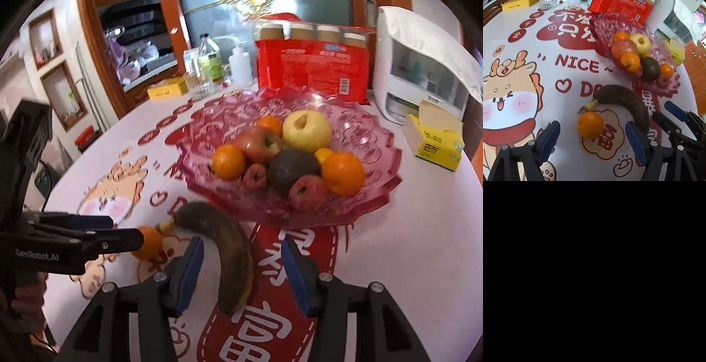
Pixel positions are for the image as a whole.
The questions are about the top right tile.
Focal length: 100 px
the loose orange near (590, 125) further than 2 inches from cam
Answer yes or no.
Yes.

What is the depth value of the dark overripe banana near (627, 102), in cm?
18 centimetres.

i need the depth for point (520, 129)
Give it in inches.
5 inches.

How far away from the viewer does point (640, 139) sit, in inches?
3 inches.

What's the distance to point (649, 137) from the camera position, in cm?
19 centimetres.

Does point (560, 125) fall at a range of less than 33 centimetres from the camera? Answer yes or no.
Yes.

